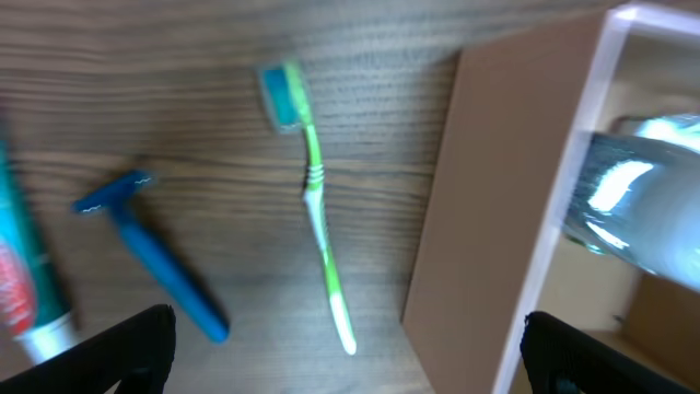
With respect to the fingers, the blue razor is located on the left.
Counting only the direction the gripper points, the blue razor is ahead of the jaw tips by 0.10 meters.
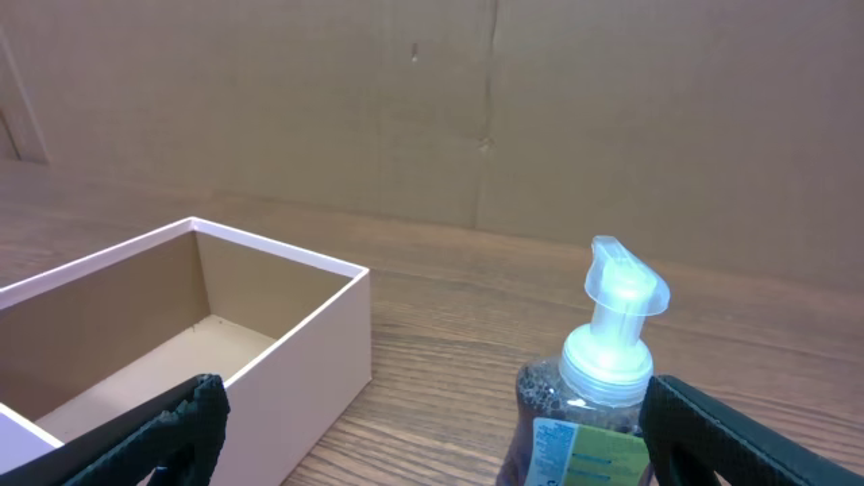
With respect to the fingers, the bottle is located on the right.
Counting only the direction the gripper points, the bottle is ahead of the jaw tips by 0.08 meters.
